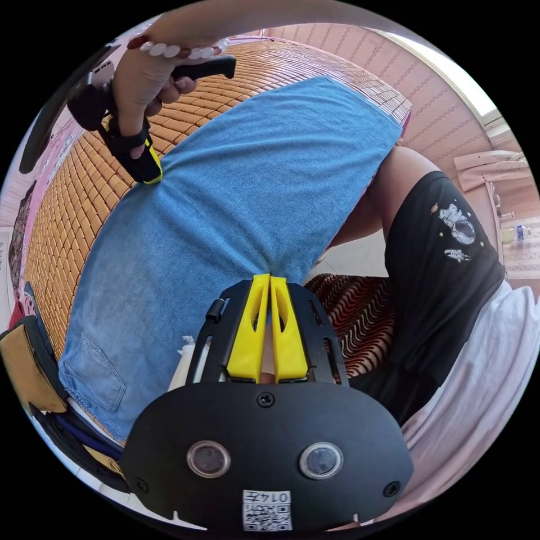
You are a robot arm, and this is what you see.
### How far away does the surface at column 223, row 414 sit from the point where this was shot? I need it in centimeters. Use a full sentence.
From the viewpoint of this photo, the surface at column 223, row 414 is 4.0cm away.

### What's the camera's distance to the surface at column 345, row 351? I need it in centimeters. Use a full sentence.
From where the picture was taken, the surface at column 345, row 351 is about 29.8cm away.

### Are the camera and the surface at column 171, row 241 less than 9cm apart?
No

### Give the depth of the surface at column 342, row 204 relative to the camera. I need it in centimeters. Use a full sentence.
From the lens, the surface at column 342, row 204 is about 20.2cm away.

### Let me check the distance from the surface at column 156, row 187 to the surface at column 345, row 351. I need it in centimeters. Use a full sentence.
The Euclidean distance from the surface at column 156, row 187 to the surface at column 345, row 351 measures 46.1cm.

### Find the depth of the surface at column 184, row 143. I need it in centimeters. Use a full sentence.
The picture puts the surface at column 184, row 143 at a depth of 18.0cm.

